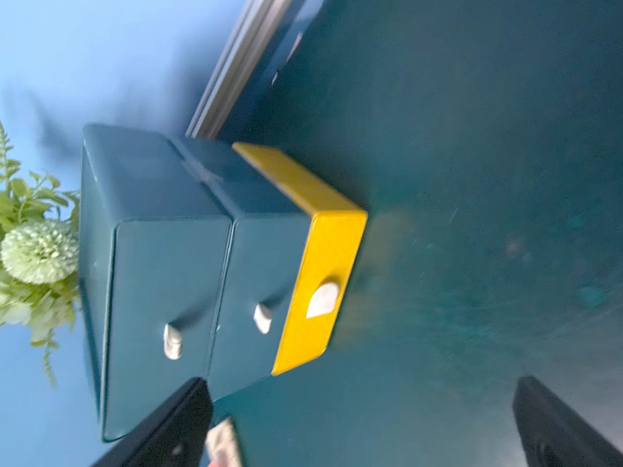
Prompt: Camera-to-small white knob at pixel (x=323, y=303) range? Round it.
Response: 0.35 m

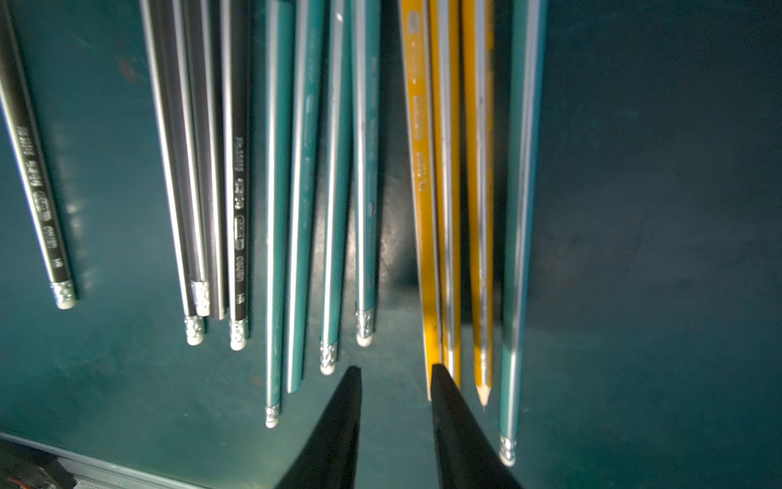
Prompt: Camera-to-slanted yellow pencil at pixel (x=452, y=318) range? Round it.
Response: 0.10 m

